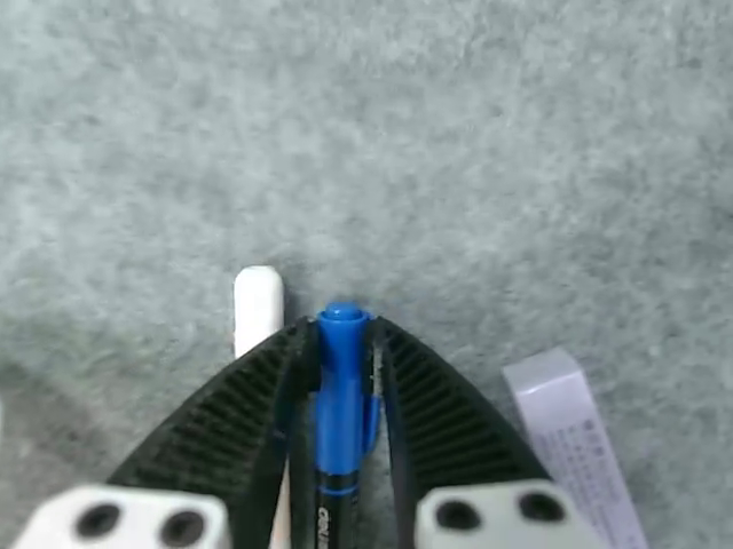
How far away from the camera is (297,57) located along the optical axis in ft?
0.376

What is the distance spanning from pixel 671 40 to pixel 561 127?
2.7 cm

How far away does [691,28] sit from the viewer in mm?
107

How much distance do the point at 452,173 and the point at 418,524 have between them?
73mm

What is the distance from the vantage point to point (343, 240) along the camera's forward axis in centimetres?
12.1

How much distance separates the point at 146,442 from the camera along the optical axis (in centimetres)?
9.1

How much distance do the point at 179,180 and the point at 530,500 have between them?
9.9 cm

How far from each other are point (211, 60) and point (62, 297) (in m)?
0.069

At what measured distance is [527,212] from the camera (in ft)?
0.382

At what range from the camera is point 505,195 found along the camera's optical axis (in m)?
0.116

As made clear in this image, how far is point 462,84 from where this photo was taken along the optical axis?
0.369 feet

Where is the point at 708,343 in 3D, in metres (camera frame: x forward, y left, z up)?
(0.119, -0.076, -0.016)

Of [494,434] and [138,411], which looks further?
[138,411]

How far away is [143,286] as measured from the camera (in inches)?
5.01

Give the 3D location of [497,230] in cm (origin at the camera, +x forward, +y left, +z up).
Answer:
(11.8, -2.8, 1.0)

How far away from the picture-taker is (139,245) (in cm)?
12.5

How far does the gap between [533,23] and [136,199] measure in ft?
0.320

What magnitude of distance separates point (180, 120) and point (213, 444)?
0.073 m

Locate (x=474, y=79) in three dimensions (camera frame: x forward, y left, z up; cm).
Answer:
(11.2, -2.1, 4.2)

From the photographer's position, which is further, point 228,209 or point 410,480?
point 228,209
